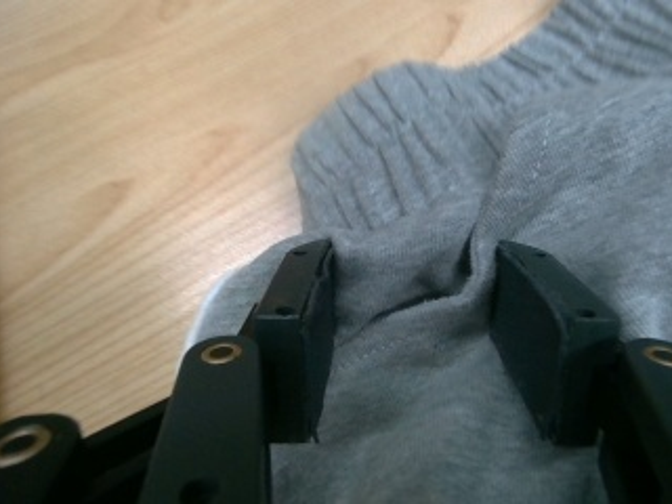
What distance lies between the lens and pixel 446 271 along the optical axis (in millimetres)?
102

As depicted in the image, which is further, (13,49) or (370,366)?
(13,49)

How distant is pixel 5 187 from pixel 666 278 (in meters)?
0.185

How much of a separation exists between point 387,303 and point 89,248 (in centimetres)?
9.3

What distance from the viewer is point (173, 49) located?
158 mm

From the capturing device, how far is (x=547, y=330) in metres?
0.074

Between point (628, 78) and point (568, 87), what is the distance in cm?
1.8

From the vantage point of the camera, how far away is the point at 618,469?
6.5 centimetres

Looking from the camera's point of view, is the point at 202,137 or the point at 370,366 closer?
the point at 370,366

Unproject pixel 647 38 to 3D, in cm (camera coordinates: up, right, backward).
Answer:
(6.2, 9.0, -12.5)

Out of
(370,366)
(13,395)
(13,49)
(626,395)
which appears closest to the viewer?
(626,395)

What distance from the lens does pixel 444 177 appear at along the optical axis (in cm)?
11.2

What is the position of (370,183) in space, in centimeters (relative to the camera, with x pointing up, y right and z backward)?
(1.7, 0.9, -11.5)

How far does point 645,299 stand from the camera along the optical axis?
3.54 inches

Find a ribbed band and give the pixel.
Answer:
(387, 148)

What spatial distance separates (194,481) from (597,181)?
10.3 cm

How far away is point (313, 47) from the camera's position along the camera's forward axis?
150 mm

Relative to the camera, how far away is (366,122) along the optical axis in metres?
0.123
